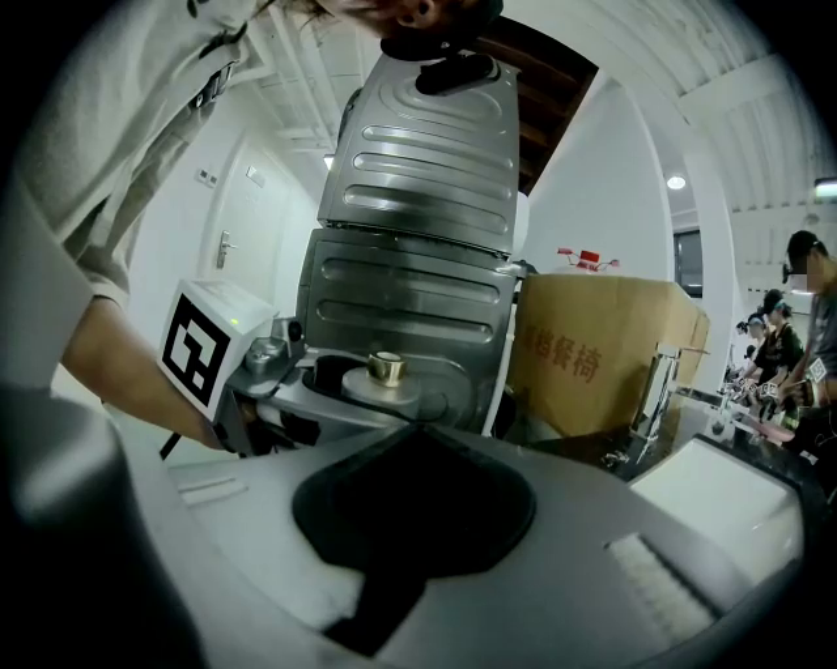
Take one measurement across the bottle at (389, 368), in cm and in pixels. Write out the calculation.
Actual size ≈ 2.8 cm
Endpoints: (368, 363), (402, 372)
Size in the image = sqrt((402 - 368)^2 + (372 - 363)^2) = 35 px
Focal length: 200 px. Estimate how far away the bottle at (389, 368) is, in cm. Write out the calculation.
Depth = focal length * actual size / size in the image = 200 * 2.8 / 35 = 16.0 cm
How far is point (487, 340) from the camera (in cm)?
46.0
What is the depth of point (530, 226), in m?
1.43
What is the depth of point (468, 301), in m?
0.44
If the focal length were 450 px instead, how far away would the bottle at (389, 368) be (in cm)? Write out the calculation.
Depth = focal length * actual size / size in the image = 450 * 2.8 / 35 = 36.0 cm
